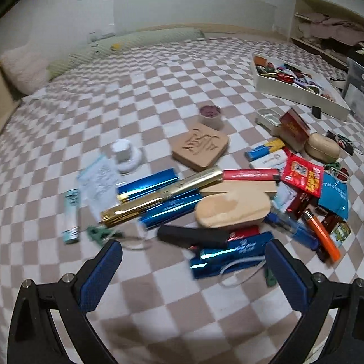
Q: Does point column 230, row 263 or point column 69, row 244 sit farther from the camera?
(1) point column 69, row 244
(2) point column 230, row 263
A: 1
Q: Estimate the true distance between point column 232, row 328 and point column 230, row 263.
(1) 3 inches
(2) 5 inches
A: 1
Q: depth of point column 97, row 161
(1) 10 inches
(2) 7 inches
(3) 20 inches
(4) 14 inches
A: 1
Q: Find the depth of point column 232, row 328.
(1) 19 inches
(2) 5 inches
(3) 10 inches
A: 2
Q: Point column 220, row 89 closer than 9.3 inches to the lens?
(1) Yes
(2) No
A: 2
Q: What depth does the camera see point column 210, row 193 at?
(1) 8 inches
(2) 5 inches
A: 1
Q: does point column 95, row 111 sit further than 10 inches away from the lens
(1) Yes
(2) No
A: 1
